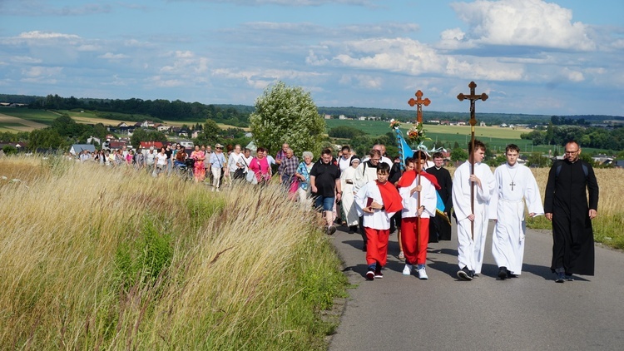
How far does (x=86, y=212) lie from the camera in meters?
11.5

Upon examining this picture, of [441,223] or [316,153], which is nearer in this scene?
[441,223]

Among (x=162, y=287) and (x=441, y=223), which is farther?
(x=441, y=223)

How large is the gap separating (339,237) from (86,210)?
8.21 metres

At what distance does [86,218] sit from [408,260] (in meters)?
4.90

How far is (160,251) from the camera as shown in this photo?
9805mm

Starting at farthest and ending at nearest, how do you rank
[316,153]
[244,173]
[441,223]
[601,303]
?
[316,153], [244,173], [441,223], [601,303]

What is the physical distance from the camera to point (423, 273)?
1281cm

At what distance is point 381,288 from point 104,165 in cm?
1076

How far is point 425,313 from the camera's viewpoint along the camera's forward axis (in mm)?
9977

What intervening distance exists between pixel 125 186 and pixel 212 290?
30.8 ft

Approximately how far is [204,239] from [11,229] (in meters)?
2.67

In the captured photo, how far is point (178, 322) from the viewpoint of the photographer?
279 inches

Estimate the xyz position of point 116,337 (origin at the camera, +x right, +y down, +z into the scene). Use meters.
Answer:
(-1.29, 1.06, 5.71)

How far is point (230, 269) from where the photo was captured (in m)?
9.34

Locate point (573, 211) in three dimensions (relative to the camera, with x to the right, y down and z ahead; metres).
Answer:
(3.94, 0.54, 13.05)

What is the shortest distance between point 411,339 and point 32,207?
5.27m

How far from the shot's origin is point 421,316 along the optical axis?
387 inches

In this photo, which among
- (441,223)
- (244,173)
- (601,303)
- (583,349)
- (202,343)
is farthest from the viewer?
(244,173)

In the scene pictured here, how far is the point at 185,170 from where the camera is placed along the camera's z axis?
2242 cm

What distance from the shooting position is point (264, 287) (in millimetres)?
9492

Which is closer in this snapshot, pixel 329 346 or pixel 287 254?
pixel 329 346

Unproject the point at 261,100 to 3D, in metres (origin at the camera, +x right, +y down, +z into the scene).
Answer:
(-4.32, -6.46, 74.44)
